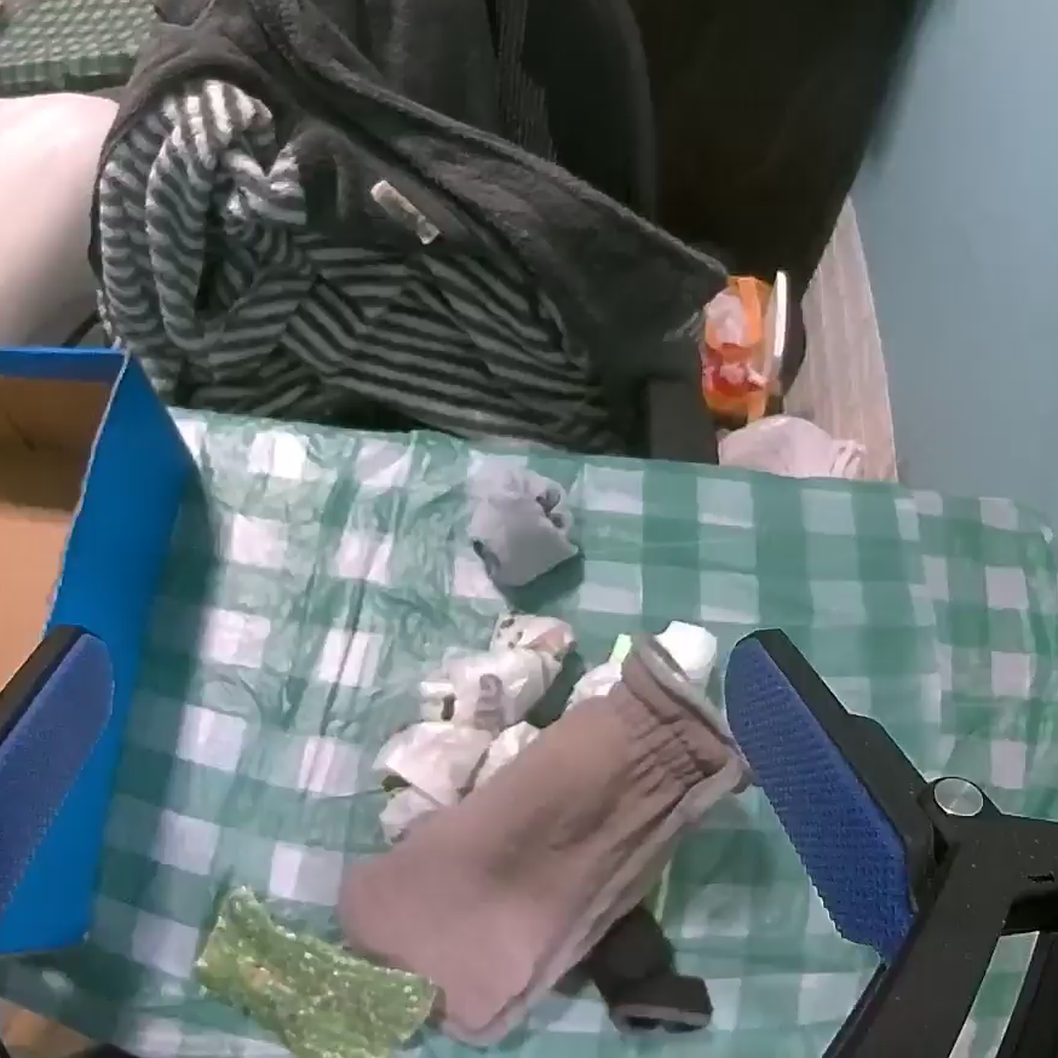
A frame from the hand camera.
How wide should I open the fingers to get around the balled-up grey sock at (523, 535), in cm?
about 5.7 cm

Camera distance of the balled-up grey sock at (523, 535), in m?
about 0.377 m

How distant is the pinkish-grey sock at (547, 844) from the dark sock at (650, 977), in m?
about 0.087 m

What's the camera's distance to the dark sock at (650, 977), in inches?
about 10.0 in

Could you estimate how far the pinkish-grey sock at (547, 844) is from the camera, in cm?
about 27.5 cm

